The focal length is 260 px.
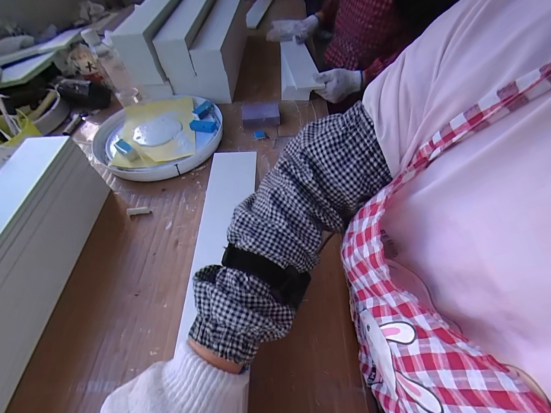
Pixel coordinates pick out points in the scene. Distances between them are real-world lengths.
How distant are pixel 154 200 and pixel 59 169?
17.1cm

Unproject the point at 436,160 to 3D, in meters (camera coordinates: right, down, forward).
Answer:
(0.114, -0.033, 0.181)

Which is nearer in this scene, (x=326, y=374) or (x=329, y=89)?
(x=326, y=374)

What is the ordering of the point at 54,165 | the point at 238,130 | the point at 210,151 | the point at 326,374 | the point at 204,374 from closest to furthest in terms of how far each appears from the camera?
the point at 204,374 < the point at 326,374 < the point at 54,165 < the point at 210,151 < the point at 238,130

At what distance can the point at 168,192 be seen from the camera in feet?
1.865

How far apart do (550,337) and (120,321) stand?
19.37 inches

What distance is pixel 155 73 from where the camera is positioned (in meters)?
0.700

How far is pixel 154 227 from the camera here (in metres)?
0.511

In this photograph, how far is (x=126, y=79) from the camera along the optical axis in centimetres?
74.1

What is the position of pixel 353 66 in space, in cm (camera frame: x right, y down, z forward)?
(24.7, -44.2, 80.8)

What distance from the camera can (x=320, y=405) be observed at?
0.335 m

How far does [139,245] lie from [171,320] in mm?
167

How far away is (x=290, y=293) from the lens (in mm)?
276

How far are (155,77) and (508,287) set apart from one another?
83.6cm

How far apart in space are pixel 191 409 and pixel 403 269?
20.1 cm

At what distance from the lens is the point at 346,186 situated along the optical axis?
0.242 meters

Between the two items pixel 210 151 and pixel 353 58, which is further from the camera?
pixel 353 58

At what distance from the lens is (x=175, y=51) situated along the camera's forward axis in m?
0.673

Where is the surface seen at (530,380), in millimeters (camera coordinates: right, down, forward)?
(134, 92, 135)

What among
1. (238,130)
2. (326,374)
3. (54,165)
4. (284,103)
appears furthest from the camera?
(284,103)

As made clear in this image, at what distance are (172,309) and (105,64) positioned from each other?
72.2 centimetres

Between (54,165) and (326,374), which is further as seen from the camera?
(54,165)

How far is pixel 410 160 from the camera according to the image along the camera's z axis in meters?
0.218
